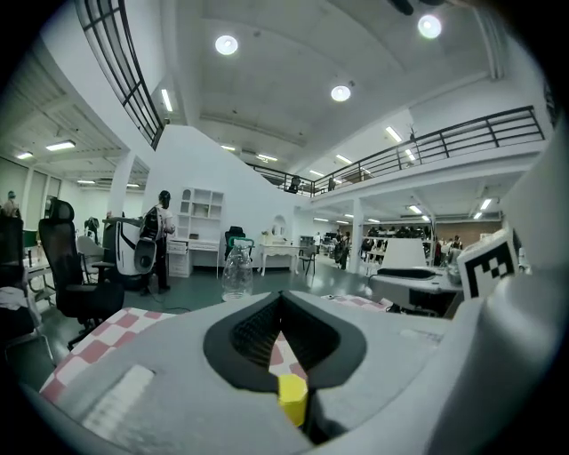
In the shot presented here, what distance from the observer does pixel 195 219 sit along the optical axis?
2756mm

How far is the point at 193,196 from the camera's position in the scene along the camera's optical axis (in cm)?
267.7

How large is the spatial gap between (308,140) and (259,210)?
5016 mm

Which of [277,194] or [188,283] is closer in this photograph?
[188,283]

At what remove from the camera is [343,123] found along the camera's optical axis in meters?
4.089

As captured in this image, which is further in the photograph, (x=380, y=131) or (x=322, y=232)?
(x=322, y=232)

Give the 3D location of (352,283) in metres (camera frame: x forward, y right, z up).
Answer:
(3.017, 1.836, -1.475)

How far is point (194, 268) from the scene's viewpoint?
111.00 inches

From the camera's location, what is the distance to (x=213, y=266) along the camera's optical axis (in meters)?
2.990

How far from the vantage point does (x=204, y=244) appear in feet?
8.258

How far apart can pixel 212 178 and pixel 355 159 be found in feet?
23.480

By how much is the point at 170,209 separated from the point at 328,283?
403.3cm

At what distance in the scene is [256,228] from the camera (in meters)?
3.430

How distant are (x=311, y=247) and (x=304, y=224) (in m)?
3.294

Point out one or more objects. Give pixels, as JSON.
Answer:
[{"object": "yellow cup", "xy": [291, 399]}]

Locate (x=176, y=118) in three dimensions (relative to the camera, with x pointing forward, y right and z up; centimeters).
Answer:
(393.6, -436.7, 450.6)

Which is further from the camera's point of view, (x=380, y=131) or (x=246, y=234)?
(x=380, y=131)

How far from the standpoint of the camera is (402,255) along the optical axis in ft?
1.344
